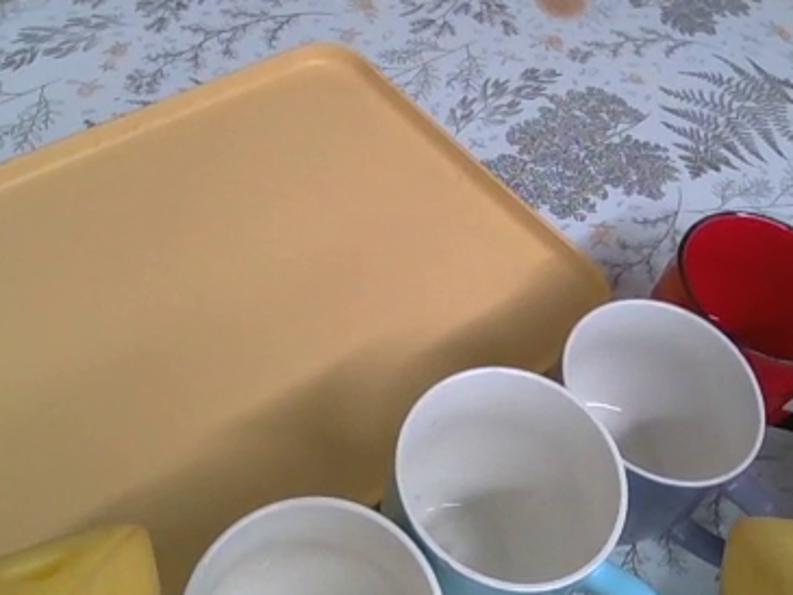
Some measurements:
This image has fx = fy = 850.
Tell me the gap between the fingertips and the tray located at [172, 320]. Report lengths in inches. About 13.9 inches from the tray.
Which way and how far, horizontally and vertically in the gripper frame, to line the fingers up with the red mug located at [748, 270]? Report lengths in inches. It's 6.5 inches right and 5.1 inches down in the gripper's frame.
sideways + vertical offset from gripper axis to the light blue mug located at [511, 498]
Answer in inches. Go 1.3 inches right and 6.8 inches down.
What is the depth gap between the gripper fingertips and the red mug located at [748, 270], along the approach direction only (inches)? Roughly 12.6 inches.
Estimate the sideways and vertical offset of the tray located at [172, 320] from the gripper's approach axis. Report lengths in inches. The in-plane displacement from the gripper axis to the tray located at [172, 320] amounts to 5.1 inches left and 5.7 inches down.
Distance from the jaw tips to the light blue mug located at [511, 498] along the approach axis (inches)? 7.9 inches more.
